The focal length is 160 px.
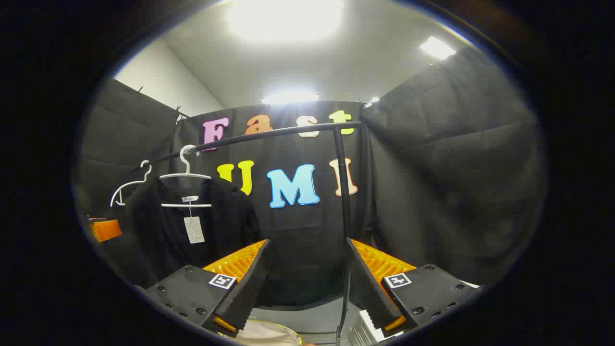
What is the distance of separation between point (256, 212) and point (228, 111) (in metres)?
1.032

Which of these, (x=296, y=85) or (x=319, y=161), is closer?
(x=319, y=161)

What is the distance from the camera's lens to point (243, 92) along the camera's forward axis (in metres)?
2.107

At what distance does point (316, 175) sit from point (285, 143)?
1.198ft

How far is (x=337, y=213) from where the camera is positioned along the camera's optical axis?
3.362 ft

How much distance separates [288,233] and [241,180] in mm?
544

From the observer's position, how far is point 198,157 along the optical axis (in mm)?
1047

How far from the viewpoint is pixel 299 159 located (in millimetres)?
1101

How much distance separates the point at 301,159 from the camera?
43.41 inches

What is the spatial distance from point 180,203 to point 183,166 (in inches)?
39.93

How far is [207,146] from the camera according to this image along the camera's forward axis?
33.6 centimetres

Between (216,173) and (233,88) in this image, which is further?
(233,88)

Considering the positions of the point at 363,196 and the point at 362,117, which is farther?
the point at 362,117

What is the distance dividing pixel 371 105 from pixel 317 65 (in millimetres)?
1377

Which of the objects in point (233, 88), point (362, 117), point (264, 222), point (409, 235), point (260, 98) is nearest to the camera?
point (409, 235)

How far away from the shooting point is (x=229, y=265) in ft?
0.285

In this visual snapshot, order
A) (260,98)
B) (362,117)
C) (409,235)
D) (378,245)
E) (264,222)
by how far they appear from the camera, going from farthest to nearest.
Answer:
(260,98), (362,117), (264,222), (378,245), (409,235)

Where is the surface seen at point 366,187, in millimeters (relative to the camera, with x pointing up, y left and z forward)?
(-85, -399, 1006)

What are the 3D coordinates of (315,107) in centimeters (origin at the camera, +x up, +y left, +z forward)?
(70.1, -5.9, 125.6)

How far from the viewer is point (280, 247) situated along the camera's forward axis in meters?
0.966

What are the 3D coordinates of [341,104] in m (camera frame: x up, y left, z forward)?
(0.781, -0.308, 1.287)

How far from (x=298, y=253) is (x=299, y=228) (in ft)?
0.725

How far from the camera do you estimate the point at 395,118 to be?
2.528 feet
